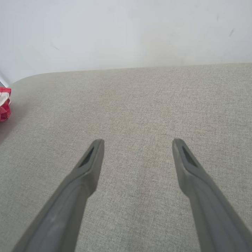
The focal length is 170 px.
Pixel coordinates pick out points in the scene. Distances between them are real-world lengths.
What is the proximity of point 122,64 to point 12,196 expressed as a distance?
46.1cm

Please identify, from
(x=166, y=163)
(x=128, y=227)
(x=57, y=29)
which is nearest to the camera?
(x=128, y=227)

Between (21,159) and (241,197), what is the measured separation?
0.271 m

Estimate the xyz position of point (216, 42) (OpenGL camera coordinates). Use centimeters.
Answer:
(21.8, 20.2, -39.2)

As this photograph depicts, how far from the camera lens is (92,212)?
0.168 m

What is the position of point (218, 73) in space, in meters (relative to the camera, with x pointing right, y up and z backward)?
(0.149, 0.085, -0.261)

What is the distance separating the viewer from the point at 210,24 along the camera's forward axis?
370 mm

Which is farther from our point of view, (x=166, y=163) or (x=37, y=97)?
(x=37, y=97)

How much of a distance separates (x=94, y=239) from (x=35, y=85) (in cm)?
41.5

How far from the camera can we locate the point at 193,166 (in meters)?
0.083

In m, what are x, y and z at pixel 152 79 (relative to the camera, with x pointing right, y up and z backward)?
(0.047, 0.083, -0.302)

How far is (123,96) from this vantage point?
28.3 cm

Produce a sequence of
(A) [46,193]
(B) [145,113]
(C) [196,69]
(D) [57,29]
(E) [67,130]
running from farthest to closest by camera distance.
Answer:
(D) [57,29]
(C) [196,69]
(E) [67,130]
(B) [145,113]
(A) [46,193]

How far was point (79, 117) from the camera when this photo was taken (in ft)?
0.901

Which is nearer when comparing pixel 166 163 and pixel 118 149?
pixel 166 163

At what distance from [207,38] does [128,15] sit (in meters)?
0.208

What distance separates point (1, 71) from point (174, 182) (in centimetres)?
105.4

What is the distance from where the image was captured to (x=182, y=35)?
0.415m

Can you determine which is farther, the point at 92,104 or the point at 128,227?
the point at 92,104

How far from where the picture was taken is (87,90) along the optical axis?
0.339 meters

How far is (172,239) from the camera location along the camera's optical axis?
13.1 cm

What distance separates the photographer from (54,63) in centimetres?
69.7

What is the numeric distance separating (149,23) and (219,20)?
0.165 m
